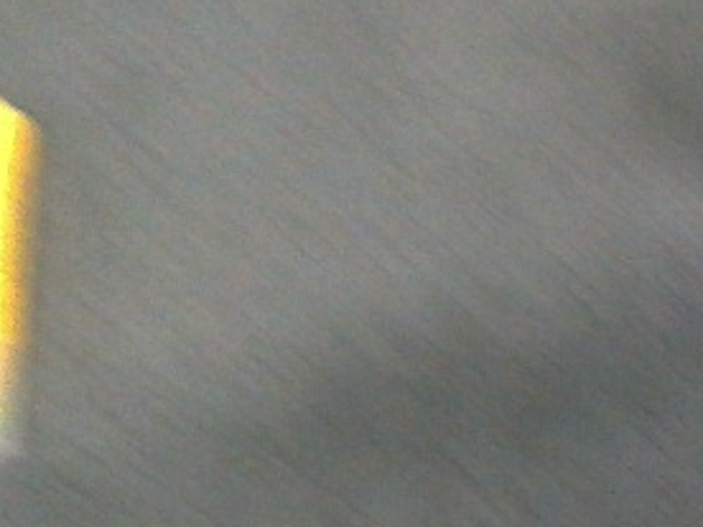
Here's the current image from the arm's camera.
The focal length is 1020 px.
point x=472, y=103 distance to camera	16 in.
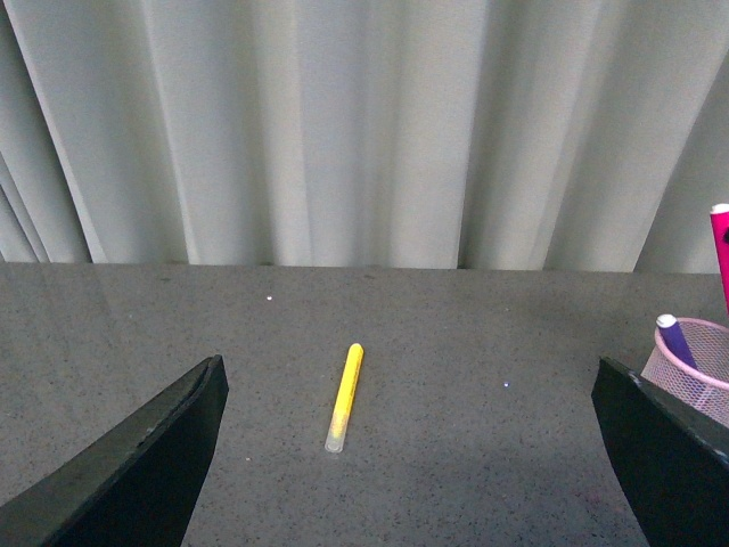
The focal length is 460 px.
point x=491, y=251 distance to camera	27 in.
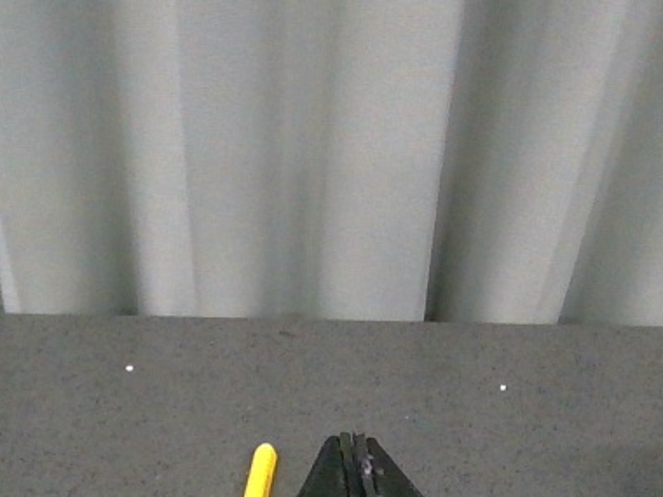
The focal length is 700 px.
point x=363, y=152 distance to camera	23 in.
